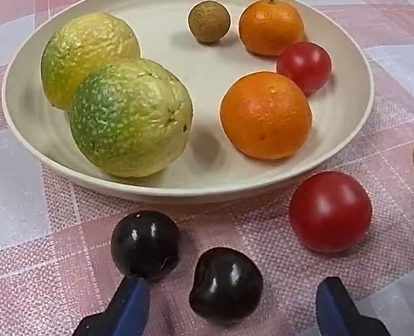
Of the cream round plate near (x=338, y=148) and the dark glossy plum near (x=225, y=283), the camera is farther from the cream round plate.
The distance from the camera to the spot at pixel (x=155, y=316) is 0.121 m.
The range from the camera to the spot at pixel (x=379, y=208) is 0.153 m.
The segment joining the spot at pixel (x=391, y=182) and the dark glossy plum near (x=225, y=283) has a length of 0.103 m.
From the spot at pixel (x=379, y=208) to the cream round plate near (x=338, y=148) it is 0.041 m.
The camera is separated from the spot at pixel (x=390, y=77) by 0.222 m.
